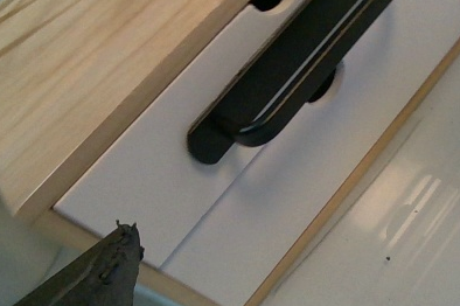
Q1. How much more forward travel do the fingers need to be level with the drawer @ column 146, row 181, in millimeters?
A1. ~119 mm.

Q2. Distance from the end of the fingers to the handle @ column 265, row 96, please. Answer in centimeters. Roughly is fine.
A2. ~15 cm.

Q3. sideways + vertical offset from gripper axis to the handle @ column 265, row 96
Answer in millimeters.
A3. Left 18 mm; down 29 mm.

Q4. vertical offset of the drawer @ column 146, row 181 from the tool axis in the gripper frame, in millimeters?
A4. Down 64 mm.

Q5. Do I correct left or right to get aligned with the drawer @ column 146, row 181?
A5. Left.

